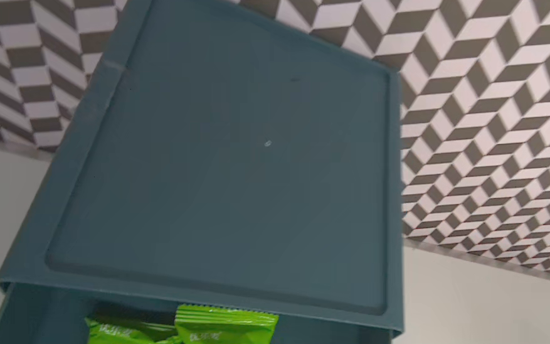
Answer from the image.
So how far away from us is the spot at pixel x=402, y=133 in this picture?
~412mm
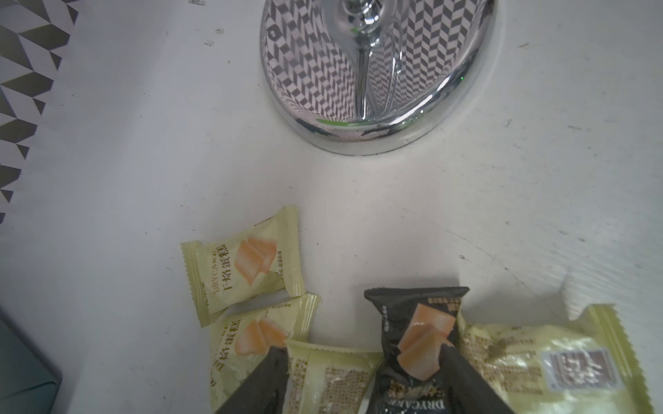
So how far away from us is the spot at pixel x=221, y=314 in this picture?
~160mm
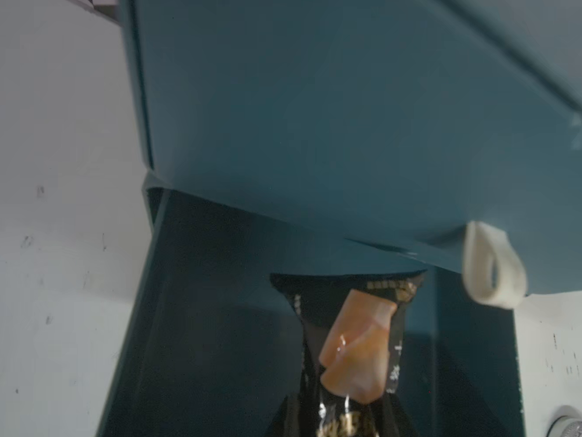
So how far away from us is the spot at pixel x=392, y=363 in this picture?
~78mm
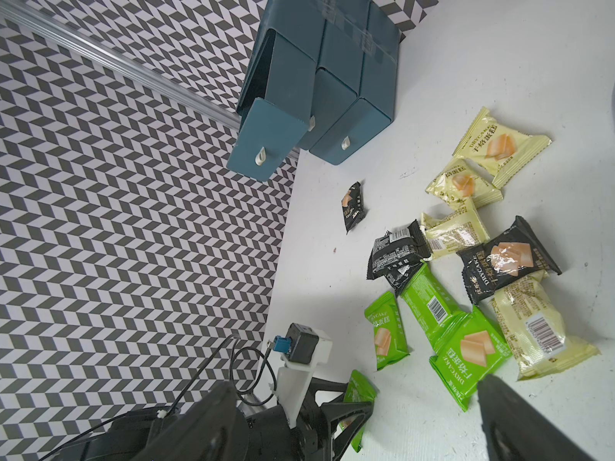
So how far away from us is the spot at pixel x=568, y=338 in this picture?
~154mm
